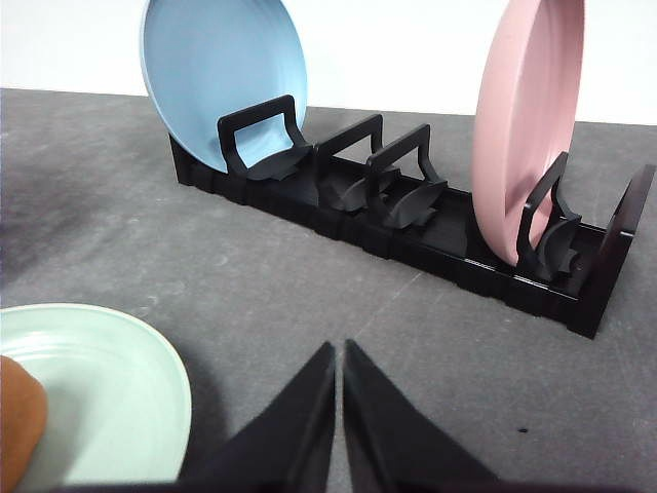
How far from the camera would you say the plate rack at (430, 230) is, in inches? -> About 15.9 in.
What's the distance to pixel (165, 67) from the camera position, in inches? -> I'd say 15.8 in.
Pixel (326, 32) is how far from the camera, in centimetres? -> Roughly 65.5 cm from the viewpoint.
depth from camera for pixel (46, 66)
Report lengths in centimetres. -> It's roughly 75.8 cm from the lens.
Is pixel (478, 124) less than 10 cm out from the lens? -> No
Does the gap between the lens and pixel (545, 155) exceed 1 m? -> No
